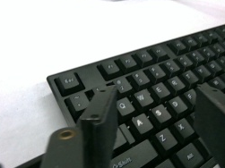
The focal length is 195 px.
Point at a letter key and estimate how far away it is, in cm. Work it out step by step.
Location: (160, 114)
Edge pixels: (154, 108), (166, 125)
Size in pixels = sqrt((166 - 154)**2 + (125 - 108)**2) = 21 px
Physical size ~ 1.6 cm
Depth = focal length * physical size / size in pixels = 195 * 1.6 / 21 = 14.9 cm
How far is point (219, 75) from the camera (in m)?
0.20
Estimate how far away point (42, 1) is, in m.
0.25
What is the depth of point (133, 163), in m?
0.13
